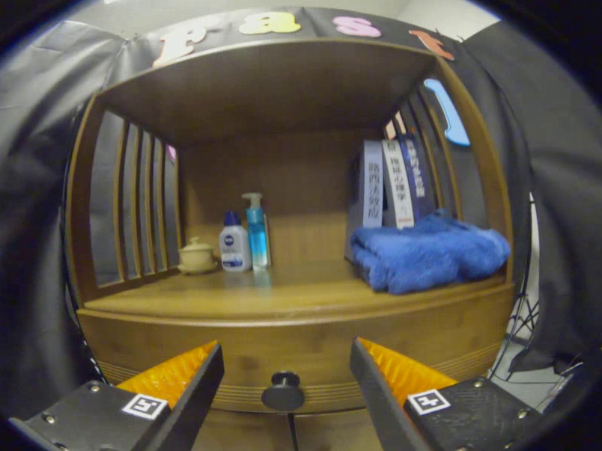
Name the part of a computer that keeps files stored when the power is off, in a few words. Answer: The hard drive or SSD
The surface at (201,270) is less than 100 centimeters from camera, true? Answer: yep
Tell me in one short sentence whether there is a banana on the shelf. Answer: No, there is no banana on the shelf.
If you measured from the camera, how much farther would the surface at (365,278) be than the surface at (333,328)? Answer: 9.4 centimeters
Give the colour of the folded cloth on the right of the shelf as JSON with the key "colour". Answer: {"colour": "blue"}
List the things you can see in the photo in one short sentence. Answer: A wooden cabinet holds a small lidded pot, two bottles, some books and a folded cloth, with colourful letters above and two gripper fingers in front.
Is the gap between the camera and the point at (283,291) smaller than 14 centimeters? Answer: nope
